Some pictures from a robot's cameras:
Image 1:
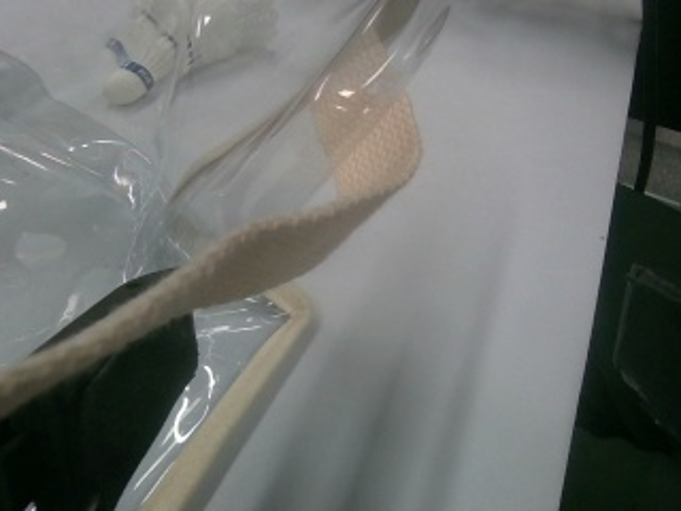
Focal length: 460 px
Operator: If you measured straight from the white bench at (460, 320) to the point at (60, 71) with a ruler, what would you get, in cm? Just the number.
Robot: 26.8
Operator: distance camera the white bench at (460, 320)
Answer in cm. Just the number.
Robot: 19.1
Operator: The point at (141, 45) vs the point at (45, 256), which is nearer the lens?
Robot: point at (45, 256)
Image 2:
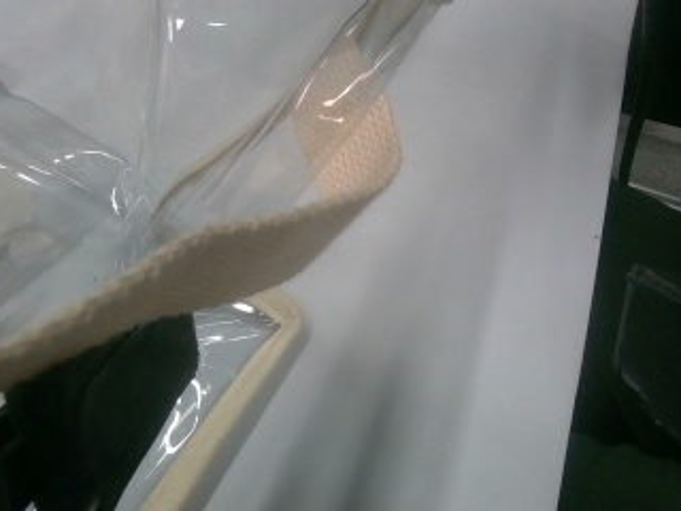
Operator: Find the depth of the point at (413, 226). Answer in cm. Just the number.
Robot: 22.1
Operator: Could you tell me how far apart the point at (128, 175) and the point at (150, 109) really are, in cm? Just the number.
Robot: 5.6
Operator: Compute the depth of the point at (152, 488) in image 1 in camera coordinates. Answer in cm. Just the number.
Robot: 13.7
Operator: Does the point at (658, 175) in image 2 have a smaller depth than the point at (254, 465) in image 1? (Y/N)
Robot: N
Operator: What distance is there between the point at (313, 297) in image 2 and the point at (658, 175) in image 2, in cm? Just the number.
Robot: 140.3
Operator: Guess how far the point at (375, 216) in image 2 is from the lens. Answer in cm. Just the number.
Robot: 22.4
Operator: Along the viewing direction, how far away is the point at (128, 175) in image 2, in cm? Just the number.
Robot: 23.2
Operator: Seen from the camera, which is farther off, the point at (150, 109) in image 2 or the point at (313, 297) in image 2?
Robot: point at (150, 109) in image 2
